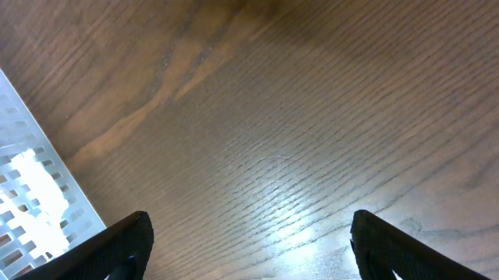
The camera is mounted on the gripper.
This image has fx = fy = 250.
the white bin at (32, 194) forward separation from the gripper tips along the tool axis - 98 millimetres
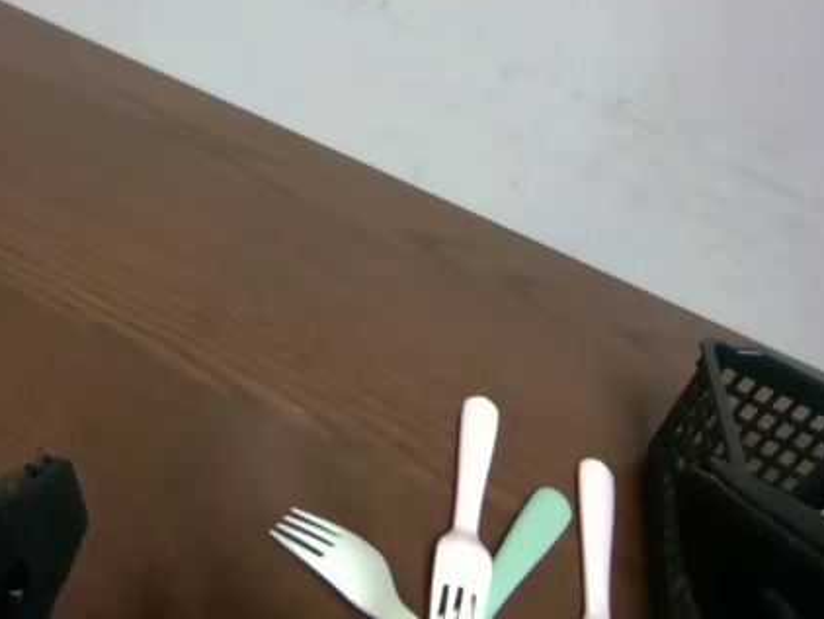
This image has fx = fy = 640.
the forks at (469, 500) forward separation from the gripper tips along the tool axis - 175 millimetres
